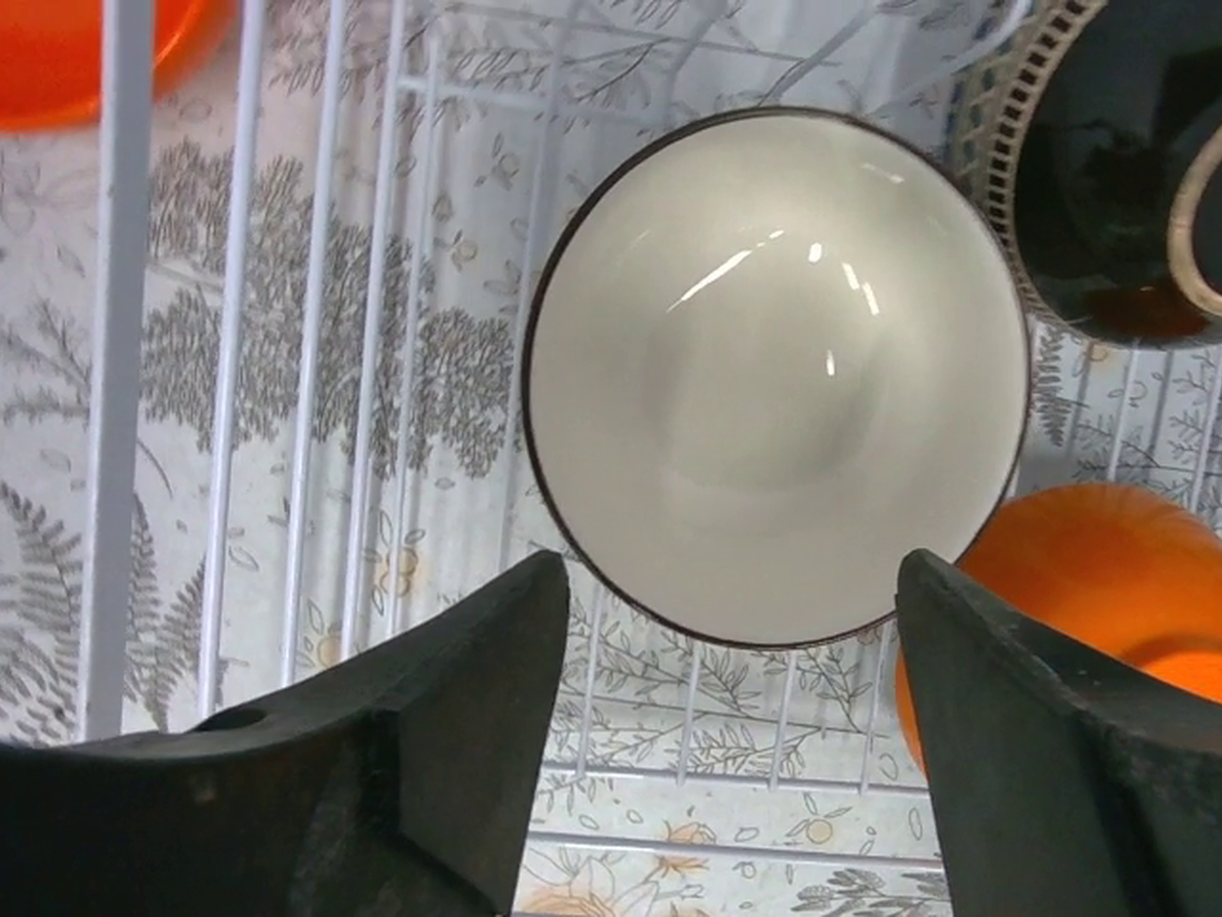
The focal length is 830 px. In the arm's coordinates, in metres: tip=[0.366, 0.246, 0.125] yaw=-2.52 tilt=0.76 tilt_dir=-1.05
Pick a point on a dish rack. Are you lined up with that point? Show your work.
Dish rack: pixel (730, 797)
Where the gripper would land if lowered straight down: (715, 526)
Offset right in the picture ≈ 0.010 m
Offset up in the picture ≈ -0.110 m
Picture right, in the arm's axes = (cos(yaw), sin(yaw)) = (cos(-2.52), sin(-2.52)) = (-0.813, -0.582)
Picture up, in the arm's axes = (-sin(yaw), cos(yaw)) = (0.582, -0.813)
Move = offset right × picture right + offset up × picture up = 0.010 × (-0.813, -0.582) + (-0.110) × (0.582, -0.813) = (-0.072, 0.084) m
New position = tip + move = (0.366, 0.246) + (-0.072, 0.084) = (0.294, 0.330) m
Length of the move = √((-0.072)² + 0.084²) = 0.111 m
Lined up (within 0.02 m)? 0.111 ≥ 0.02, so no
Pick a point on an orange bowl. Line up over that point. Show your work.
Orange bowl: pixel (10, 65)
Where the gripper would land if lowered straight down: (715, 526)
Offset right in the picture ≈ -0.167 m
Offset up in the picture ≈ 0.111 m
Picture right, in the arm's axes = (cos(yaw), sin(yaw)) = (cos(-2.52), sin(-2.52)) = (-0.813, -0.582)
Picture up, in the arm's axes = (-sin(yaw), cos(yaw)) = (0.582, -0.813)
Move = offset right × picture right + offset up × picture up = -0.167 × (-0.813, -0.582) + 0.111 × (0.582, -0.813) = (0.200, 0.007) m
New position = tip + move = (0.366, 0.246) + (0.200, 0.007) = (0.566, 0.253) m
Length of the move = √(0.200² + 0.007²) = 0.200 m
Lined up already (within 0.02 m)? 0.200 ≥ 0.02, so no
